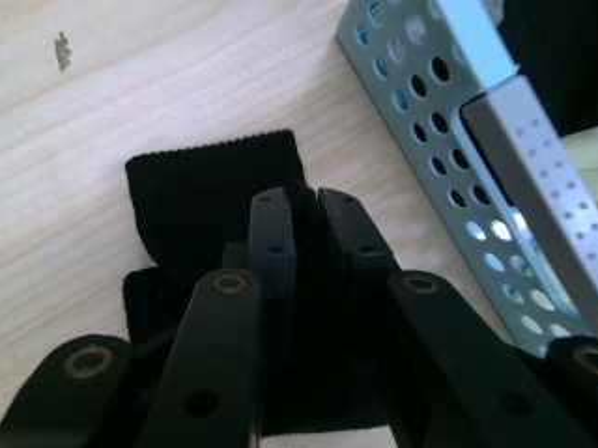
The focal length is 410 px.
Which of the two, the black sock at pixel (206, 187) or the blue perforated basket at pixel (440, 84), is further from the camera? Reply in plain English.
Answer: The black sock, by depth.
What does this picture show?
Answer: A black gripper is over a black ribbed fabric item on a pale wooden table, next to a light blue basket with holes and a grey handle.
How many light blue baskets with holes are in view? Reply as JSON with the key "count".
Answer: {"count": 1}
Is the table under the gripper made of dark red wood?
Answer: No, the table surface is a pale, light-coloured wood.
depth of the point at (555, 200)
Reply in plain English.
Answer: 10 centimeters, roughly.
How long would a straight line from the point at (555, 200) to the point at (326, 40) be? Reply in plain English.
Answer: Around 12 centimeters, point to point.
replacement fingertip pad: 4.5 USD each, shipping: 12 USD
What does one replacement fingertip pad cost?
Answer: One replacement fingertip pad costs 4.5 USD.
